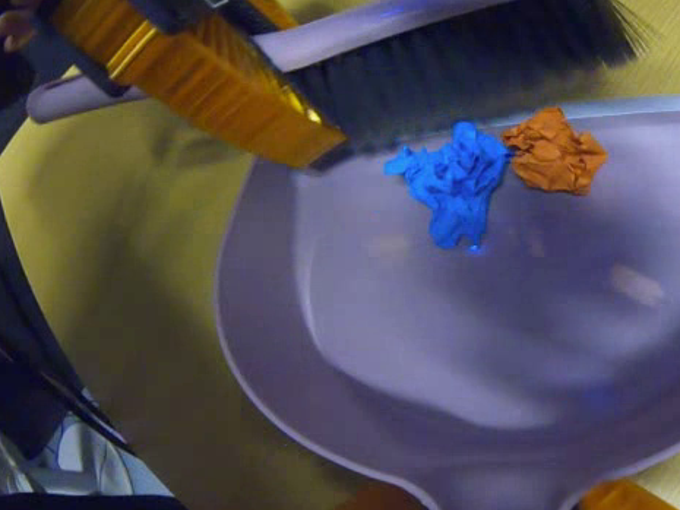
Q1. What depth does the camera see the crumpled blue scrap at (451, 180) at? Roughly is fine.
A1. Somewhere near 7 inches.

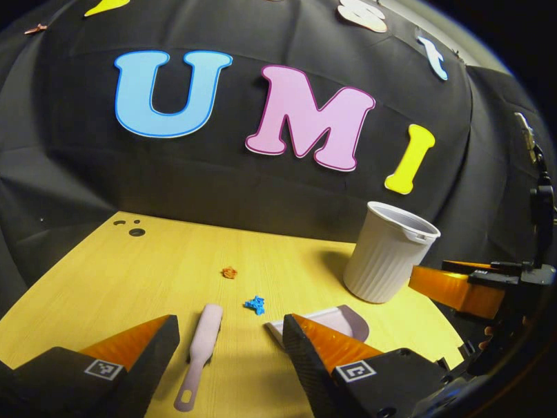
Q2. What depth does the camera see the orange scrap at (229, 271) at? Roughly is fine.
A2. Somewhere near 19 inches.

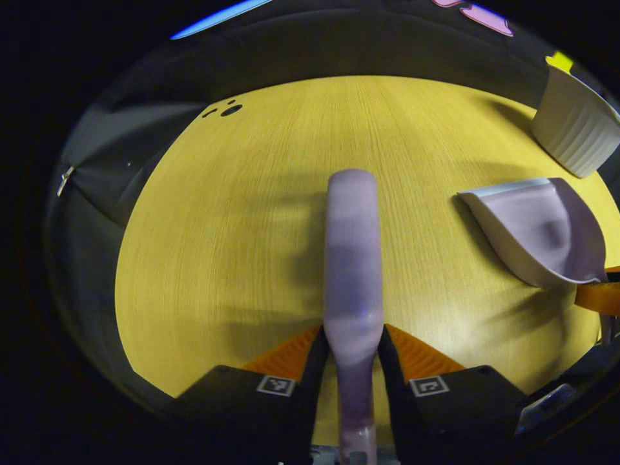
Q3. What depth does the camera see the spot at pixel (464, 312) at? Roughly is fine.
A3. Somewhere near 5 inches.

